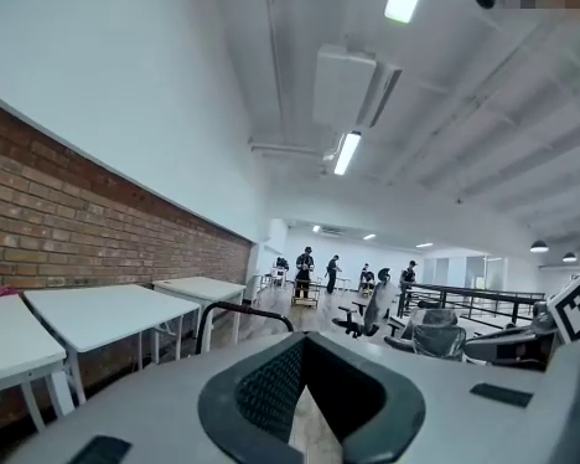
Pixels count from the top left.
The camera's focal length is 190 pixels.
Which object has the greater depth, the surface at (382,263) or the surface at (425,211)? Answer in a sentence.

The surface at (382,263) is deeper.

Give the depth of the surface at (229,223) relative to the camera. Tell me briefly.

Depth: 253cm.

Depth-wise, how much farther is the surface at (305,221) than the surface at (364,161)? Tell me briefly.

About 64cm further away.

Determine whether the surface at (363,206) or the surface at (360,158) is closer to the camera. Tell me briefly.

The surface at (360,158).

